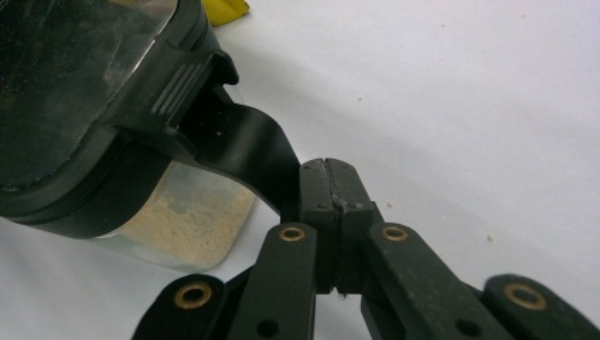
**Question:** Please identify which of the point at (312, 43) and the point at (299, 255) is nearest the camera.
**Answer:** the point at (299, 255)

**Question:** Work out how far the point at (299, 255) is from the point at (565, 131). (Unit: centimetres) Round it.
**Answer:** 15 cm

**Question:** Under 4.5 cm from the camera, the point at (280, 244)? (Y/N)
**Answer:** N

